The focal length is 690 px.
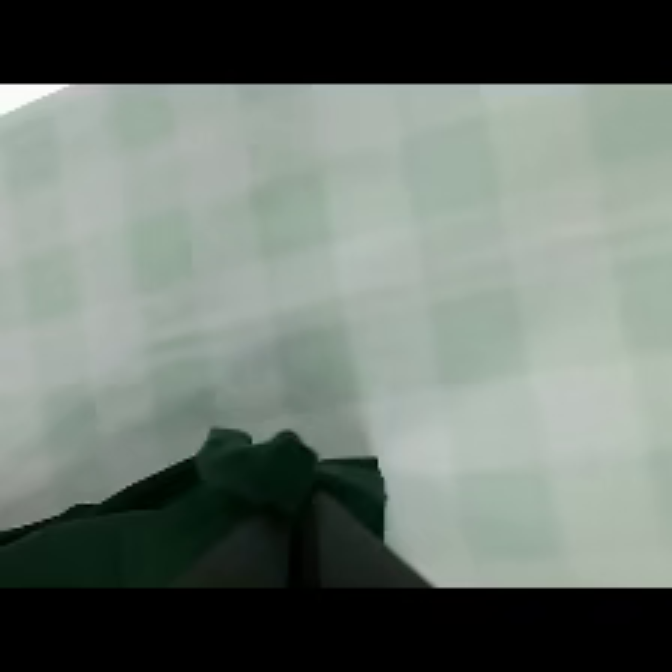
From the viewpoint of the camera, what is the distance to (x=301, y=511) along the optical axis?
6.93 inches

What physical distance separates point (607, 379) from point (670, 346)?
26mm

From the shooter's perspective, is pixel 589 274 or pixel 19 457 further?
pixel 19 457

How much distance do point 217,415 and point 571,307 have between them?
0.590 ft

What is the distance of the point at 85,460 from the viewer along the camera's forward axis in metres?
0.398

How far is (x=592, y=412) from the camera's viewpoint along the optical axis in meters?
0.288

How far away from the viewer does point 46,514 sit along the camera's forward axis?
409 mm

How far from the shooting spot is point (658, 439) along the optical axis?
27.8 centimetres

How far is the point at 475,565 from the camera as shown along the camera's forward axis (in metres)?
0.309

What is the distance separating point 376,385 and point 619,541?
0.122 metres

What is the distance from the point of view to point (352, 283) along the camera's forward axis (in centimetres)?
33.2

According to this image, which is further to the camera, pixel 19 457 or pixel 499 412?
pixel 19 457

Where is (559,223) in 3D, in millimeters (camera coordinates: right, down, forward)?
(114, -64, 293)

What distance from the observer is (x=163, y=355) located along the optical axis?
1.227ft

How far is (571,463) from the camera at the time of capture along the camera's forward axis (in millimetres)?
292

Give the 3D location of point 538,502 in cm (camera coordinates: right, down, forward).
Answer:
(10.7, 5.6, 29.8)

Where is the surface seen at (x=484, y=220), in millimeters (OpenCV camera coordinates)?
(86, -68, 306)

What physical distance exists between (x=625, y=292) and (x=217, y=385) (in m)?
0.198

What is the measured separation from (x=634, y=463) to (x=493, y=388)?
6.3 centimetres

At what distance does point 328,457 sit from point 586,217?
0.517 ft
